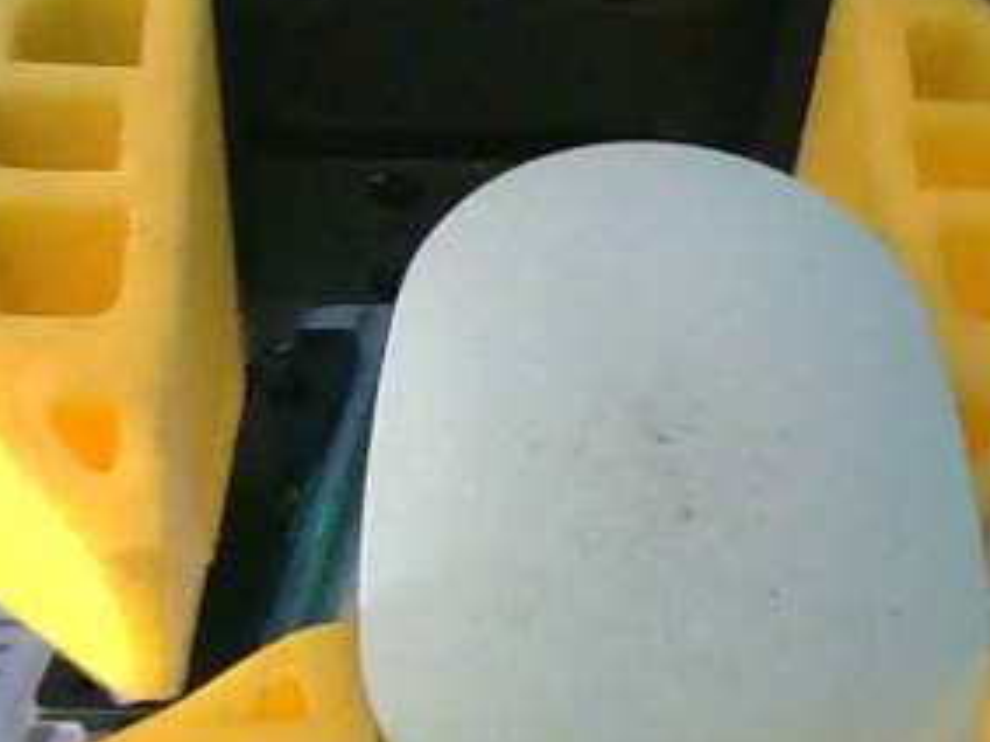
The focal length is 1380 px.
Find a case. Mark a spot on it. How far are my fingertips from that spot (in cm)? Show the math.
Where the fingertips would meet: at (683, 719), depth ≈ 9.3 cm
Case: at (676, 565), depth ≈ 8.2 cm
Forward = object depth - fingertip depth = 8.2 - 9.3 = -1.1 cm
Right of the fingertips ≈ -0.1 cm
Down from the fingertips ≈ -1.3 cm
Total distance = √(forward² + right² + down²) = √((-1.1)² + (-0.1)² + (-1.3)²) = 1.7 cm
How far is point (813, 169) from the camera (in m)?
0.140
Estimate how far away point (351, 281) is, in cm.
16.0
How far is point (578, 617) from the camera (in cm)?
7.9
